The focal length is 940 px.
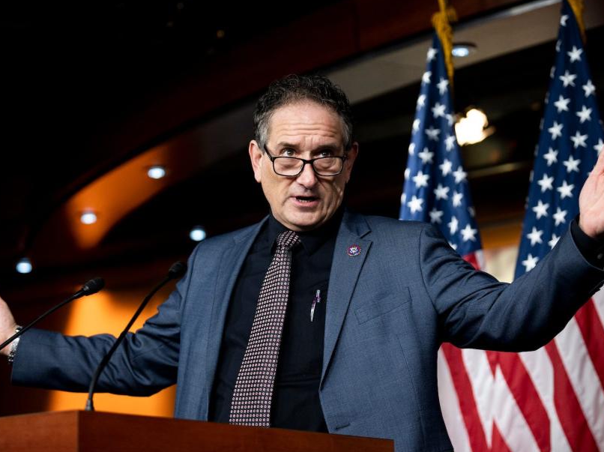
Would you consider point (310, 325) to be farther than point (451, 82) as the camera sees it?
No

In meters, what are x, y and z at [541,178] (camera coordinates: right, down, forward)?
(0.91, -0.18, 3.55)

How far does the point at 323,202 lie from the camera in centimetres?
223

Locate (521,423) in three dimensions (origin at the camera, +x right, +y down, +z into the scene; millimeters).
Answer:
(805, 721, 3425)

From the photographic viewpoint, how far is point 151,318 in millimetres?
2355

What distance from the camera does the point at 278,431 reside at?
4.88 feet

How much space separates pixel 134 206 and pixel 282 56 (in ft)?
8.11

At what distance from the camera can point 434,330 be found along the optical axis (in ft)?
6.53

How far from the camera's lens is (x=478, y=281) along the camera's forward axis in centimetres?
197

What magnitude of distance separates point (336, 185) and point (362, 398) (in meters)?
0.56

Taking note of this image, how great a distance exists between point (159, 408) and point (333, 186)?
542cm

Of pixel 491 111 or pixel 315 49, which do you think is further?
pixel 491 111

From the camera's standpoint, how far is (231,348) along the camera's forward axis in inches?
83.4

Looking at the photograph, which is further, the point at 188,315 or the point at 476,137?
the point at 476,137

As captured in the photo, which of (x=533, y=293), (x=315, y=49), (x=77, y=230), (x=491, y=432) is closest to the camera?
(x=533, y=293)

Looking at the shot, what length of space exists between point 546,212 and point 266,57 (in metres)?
1.79

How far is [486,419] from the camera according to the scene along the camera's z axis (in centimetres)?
351

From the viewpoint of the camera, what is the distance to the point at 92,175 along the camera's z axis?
5.91 metres

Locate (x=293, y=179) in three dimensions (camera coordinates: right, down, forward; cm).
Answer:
(-2, -11, 222)

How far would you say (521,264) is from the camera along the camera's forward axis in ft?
11.6

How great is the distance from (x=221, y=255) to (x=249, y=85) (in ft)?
8.19

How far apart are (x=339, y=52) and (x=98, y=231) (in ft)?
11.6

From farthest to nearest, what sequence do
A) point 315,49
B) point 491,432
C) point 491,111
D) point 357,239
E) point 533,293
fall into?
point 491,111 → point 315,49 → point 491,432 → point 357,239 → point 533,293
